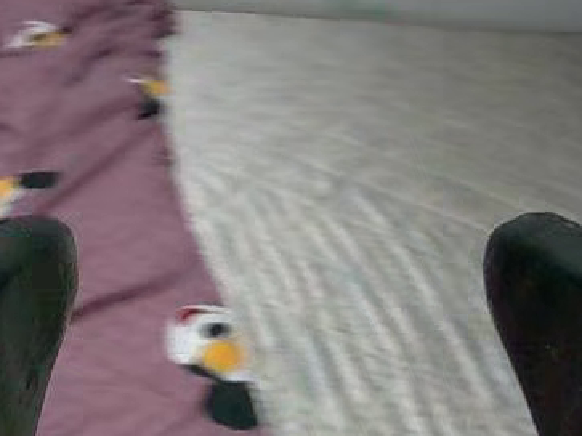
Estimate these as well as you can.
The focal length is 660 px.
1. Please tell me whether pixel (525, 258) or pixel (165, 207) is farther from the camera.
Pixel (165, 207) is deeper.
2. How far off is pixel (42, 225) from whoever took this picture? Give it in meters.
I'd estimate 0.091 m.
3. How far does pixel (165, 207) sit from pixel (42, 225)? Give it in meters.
roughly 0.606 m
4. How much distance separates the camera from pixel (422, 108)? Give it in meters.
It's roughly 1.066 m from the lens.
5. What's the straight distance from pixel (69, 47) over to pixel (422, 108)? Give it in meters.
I'd say 0.559 m.
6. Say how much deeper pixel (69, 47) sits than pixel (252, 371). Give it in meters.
About 0.395 m further away.
